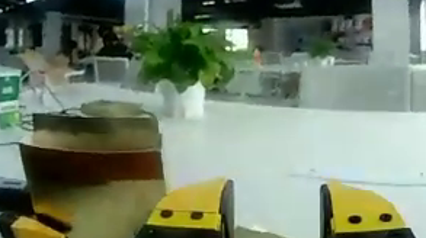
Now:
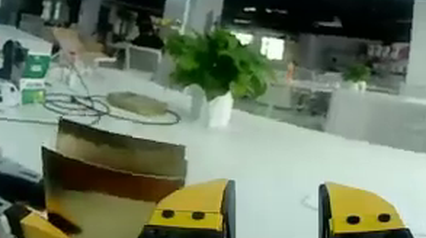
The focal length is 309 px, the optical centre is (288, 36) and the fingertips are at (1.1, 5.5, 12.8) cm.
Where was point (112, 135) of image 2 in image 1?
[89, 120]
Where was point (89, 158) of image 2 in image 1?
[67, 146]
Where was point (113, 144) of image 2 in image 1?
[91, 130]
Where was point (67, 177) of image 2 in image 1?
[49, 174]
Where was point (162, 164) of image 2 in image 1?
[141, 139]
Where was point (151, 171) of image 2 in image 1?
[133, 147]
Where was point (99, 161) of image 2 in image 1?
[78, 147]
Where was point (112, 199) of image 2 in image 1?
[99, 186]
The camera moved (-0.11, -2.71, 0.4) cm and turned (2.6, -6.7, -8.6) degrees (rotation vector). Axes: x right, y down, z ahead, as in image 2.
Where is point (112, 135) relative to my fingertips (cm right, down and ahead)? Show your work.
Match in image 1: (89, 120)
Lens distortion: too large to triangulate
Depth by eye: about 21.2 cm
Right of the camera: about -14.3 cm
Down from the camera: about 8.1 cm
From the fingertips = (right, down, depth) - fingertips = (-14.3, 8.1, 21.2) - (1.1, 5.5, 12.8) = (-15.4, 2.6, 8.4) cm
Between the fingers? no
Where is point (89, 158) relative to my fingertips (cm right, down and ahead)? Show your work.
Match in image 1: (67, 146)
Lens distortion: too large to triangulate
Depth by eye: about 19.5 cm
Right of the camera: about -15.9 cm
Down from the camera: about 9.8 cm
From the fingertips = (right, down, depth) - fingertips = (-15.9, 9.8, 19.5) - (1.1, 5.5, 12.8) = (-17.0, 4.3, 6.7) cm
Between the fingers? no
